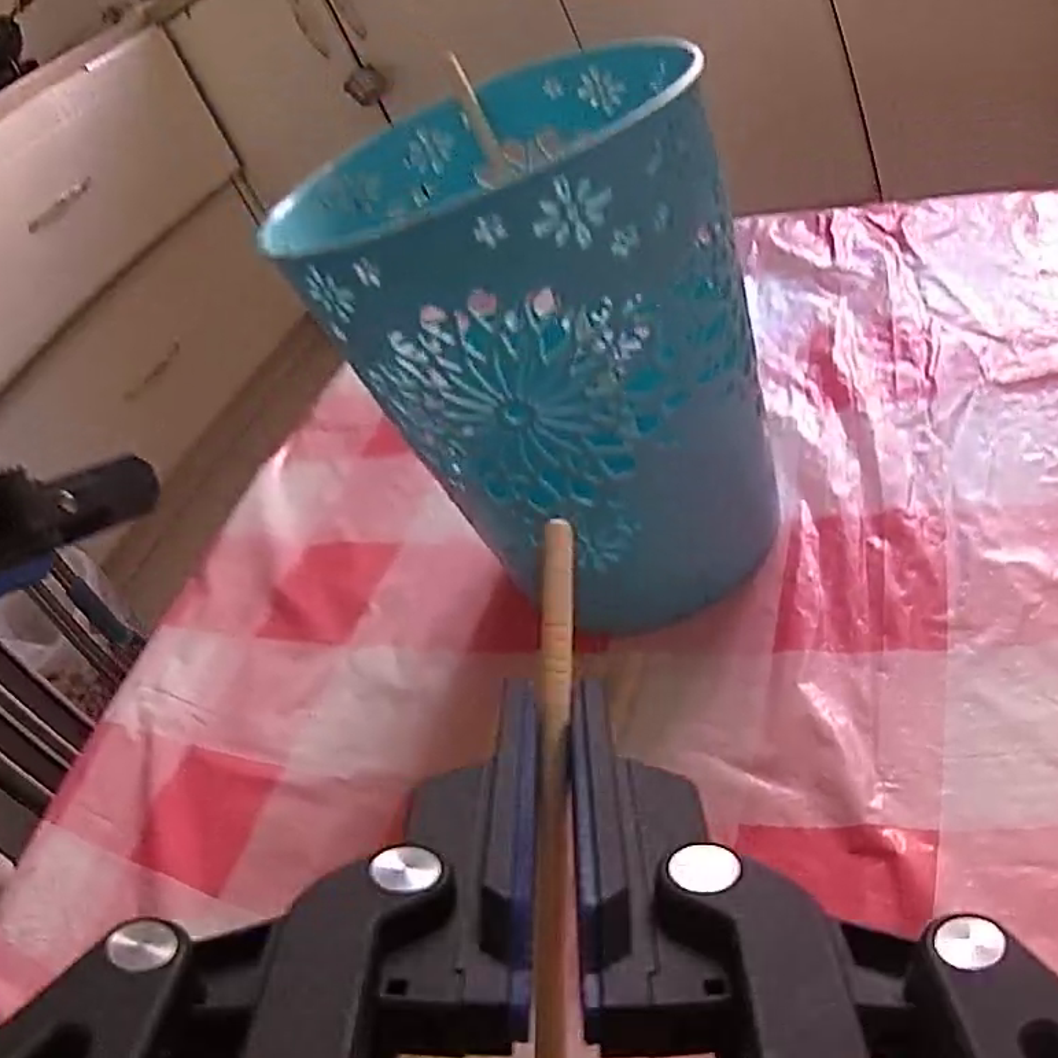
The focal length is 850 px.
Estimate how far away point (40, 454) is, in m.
1.114
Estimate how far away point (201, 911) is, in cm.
24.7
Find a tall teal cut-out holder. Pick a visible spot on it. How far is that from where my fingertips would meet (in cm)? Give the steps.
Where the fingertips would meet: at (561, 731), depth ≈ 12.9 cm
Tall teal cut-out holder: at (552, 332), depth ≈ 19.5 cm
Ahead = object depth - fingertip depth = 19.5 - 12.9 = 6.6 cm
Right of the fingertips ≈ -0.2 cm
Down from the fingertips ≈ -7.5 cm
Distance = √(ahead² + right² + down²) = √(6.6² + (-0.2)² + (-7.5)²) = 10.0 cm
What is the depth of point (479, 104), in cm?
26.9
